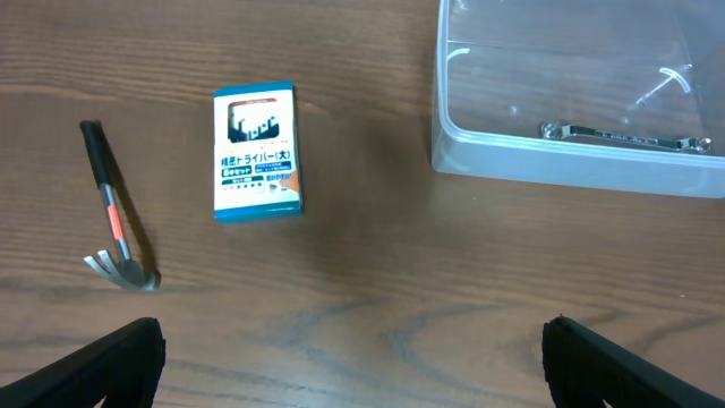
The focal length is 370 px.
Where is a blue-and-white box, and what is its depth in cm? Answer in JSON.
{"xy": [257, 192], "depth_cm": 32.9}
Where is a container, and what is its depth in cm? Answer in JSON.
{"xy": [580, 86], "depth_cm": 39.8}
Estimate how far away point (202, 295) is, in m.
0.322
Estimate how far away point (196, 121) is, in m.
0.375
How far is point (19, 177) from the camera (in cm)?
35.1
